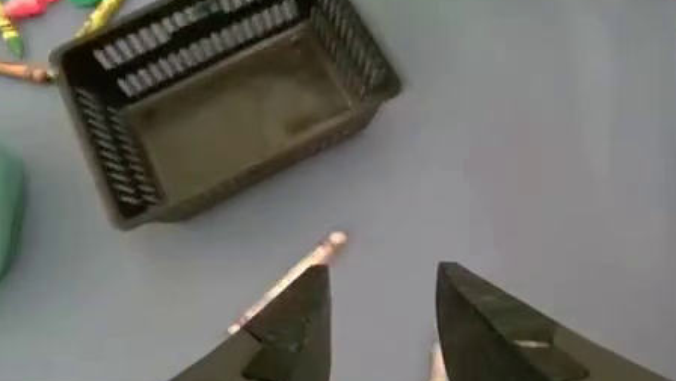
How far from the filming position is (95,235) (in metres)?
0.285

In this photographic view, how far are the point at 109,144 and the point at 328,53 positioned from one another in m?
0.141

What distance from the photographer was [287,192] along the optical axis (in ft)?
0.939

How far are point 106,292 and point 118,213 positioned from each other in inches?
2.45

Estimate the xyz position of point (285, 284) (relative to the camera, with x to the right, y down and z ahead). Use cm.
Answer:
(-2.9, 5.2, 26.9)

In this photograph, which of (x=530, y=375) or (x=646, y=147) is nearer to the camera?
(x=530, y=375)

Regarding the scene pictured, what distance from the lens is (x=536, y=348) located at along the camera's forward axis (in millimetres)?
67

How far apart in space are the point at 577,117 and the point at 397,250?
5.29 inches

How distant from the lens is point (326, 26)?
1.012 ft

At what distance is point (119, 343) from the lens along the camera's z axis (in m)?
0.262

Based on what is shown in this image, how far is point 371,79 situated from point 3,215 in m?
0.213

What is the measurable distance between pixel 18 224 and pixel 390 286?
218 millimetres

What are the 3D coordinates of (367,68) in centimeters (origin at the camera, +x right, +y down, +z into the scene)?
(1.7, -7.0, 28.6)

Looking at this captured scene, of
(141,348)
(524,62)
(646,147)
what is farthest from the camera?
(524,62)

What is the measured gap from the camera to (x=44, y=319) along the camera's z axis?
0.883 feet

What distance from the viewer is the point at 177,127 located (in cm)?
30.2

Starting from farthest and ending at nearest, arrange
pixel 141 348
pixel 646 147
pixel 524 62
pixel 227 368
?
1. pixel 524 62
2. pixel 646 147
3. pixel 141 348
4. pixel 227 368

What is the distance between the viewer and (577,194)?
0.276 m

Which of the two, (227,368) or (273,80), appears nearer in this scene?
(227,368)

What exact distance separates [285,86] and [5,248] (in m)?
0.183

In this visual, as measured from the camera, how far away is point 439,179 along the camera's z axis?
284 millimetres

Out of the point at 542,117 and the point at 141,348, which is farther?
the point at 542,117

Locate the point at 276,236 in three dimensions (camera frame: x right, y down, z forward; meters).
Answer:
(-0.035, 0.026, 0.278)
